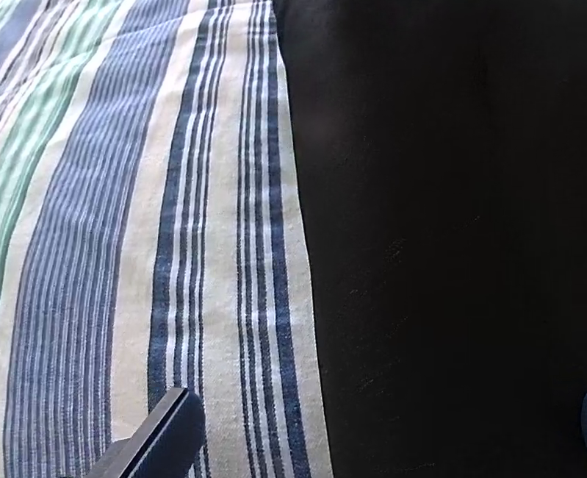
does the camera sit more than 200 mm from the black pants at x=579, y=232 nope
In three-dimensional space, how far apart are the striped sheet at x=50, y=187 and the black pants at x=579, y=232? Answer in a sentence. Going straight from the striped sheet at x=50, y=187 to the black pants at x=579, y=232 covers 218 mm.
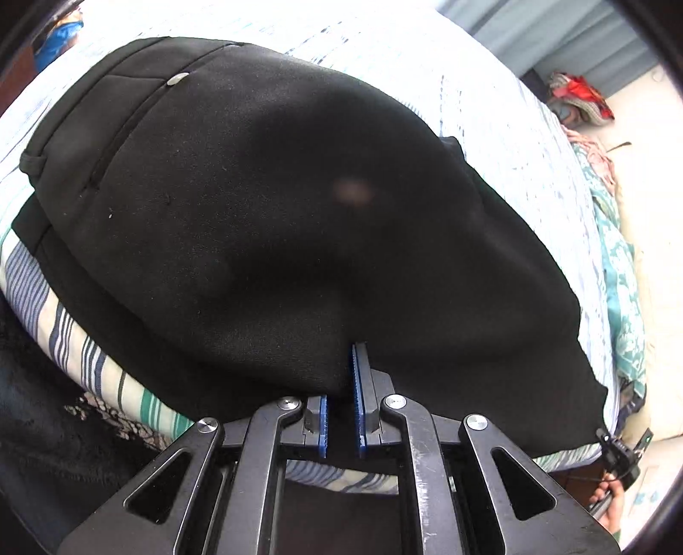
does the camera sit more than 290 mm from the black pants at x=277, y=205 nope
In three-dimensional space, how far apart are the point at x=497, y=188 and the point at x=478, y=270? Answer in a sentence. Going straight from the point at x=497, y=188 to the point at x=478, y=270 covers 220 mm.
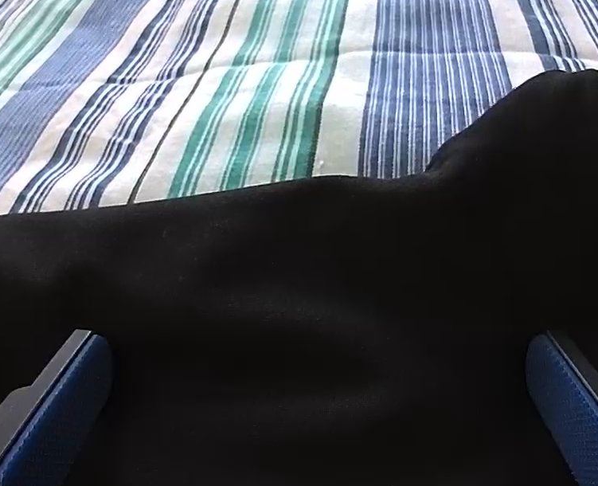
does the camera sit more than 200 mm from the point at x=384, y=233 nope
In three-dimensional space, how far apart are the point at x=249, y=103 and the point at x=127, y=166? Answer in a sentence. Going straight from the point at x=249, y=103 to the point at x=127, y=166 covers 53 mm.
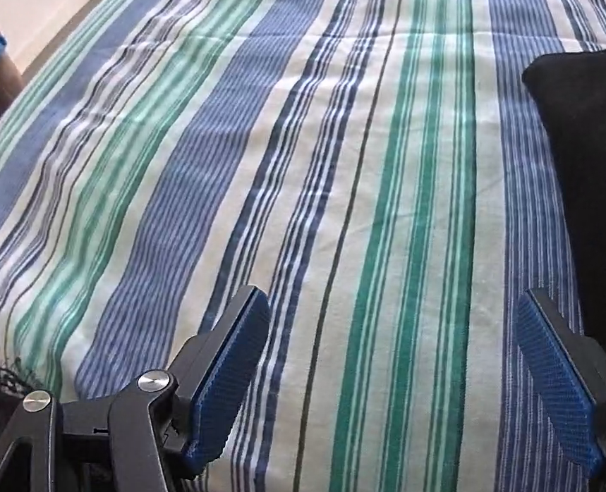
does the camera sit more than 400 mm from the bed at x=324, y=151 nope
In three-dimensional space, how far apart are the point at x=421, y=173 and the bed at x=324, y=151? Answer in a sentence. Going straight from the point at x=421, y=173 to the bed at x=324, y=151 covers 59 mm.
